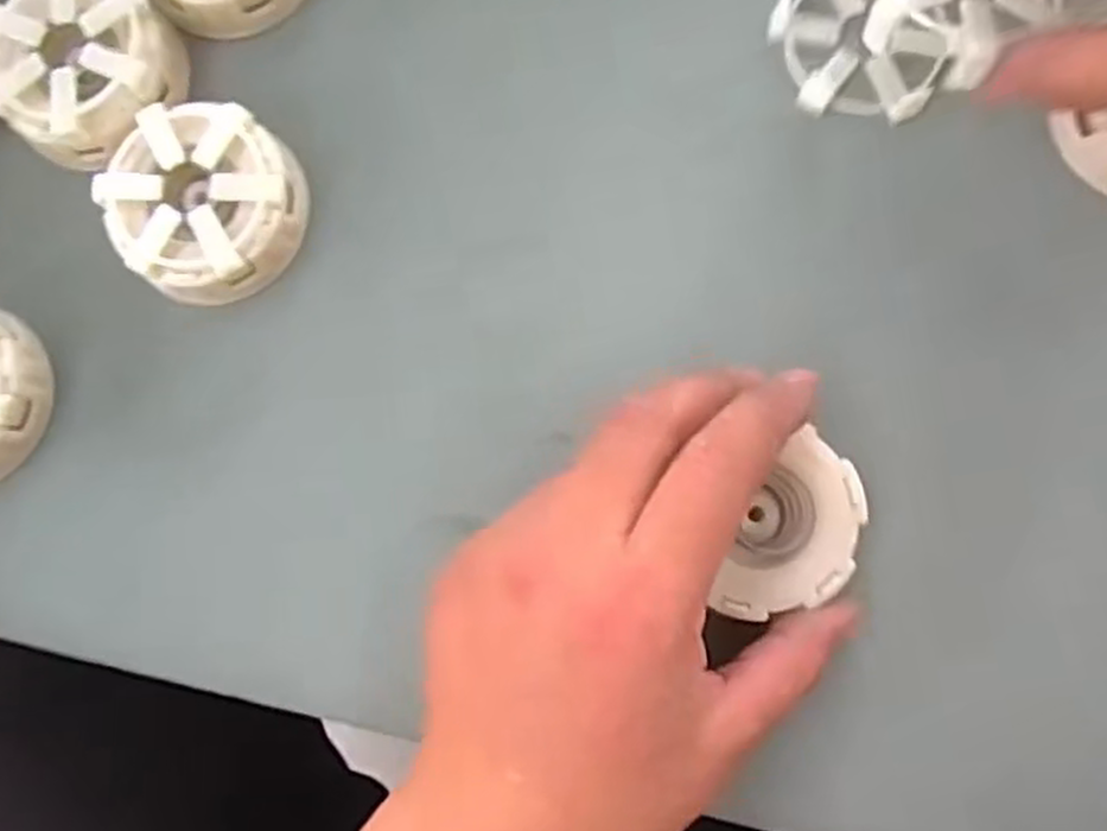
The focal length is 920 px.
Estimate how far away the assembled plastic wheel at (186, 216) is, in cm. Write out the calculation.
Edge pixels: (90, 195), (311, 196)
Physical size: about 7.3 cm
Size in pixels = sqrt((311 - 90)^2 + (196 - 195)^2) = 221 px
Depth = focal length * physical size / size in pixels = 920 * 7.3 / 221 = 30.4 cm
